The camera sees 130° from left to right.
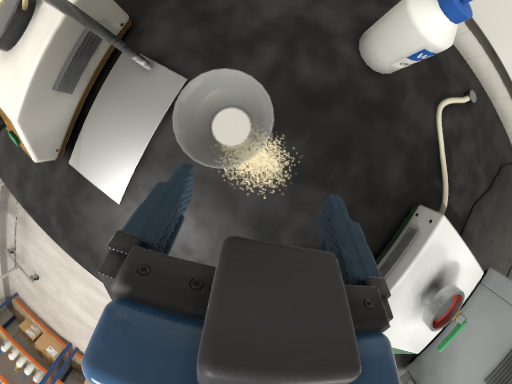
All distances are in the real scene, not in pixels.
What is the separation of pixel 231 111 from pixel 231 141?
3.8 cm

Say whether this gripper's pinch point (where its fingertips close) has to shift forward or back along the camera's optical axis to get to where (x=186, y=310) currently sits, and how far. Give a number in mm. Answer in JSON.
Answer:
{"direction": "back", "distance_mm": 103}

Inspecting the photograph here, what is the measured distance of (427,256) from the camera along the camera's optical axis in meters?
0.24

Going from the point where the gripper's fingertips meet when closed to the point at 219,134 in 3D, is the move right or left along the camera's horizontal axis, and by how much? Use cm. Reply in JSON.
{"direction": "left", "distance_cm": 4.8}

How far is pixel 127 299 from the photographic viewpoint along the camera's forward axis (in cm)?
5.4

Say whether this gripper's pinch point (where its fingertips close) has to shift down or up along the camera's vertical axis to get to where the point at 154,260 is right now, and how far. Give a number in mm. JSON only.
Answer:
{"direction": "down", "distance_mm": 20}

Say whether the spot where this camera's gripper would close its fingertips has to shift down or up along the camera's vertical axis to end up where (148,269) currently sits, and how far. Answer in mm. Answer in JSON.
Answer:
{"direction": "down", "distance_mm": 22}

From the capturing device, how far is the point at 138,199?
290mm

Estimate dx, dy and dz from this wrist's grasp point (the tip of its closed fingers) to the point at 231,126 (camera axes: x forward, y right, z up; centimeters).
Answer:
(11.5, -3.3, 8.4)

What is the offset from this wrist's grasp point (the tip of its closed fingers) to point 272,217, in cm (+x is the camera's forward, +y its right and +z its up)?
(14.3, 2.0, -3.2)

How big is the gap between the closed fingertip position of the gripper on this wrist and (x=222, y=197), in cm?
14.3

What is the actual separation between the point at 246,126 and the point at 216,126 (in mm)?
38

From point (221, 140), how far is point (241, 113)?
4.2 cm

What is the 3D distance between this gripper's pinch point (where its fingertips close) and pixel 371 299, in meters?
0.10

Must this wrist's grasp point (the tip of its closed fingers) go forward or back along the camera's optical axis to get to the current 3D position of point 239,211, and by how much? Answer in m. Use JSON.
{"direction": "forward", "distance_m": 0.140}

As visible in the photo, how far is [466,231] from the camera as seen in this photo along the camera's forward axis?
324mm

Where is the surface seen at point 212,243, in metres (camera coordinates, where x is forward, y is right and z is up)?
(0.306, -0.061, -0.072)

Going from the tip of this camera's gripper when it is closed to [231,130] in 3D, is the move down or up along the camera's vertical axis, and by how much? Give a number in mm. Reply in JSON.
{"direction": "up", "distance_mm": 79}

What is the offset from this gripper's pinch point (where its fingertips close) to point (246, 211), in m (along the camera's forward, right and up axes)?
(0.140, -0.015, -0.023)

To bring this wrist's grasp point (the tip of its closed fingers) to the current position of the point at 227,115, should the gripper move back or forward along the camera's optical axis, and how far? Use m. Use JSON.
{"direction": "forward", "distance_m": 0.112}
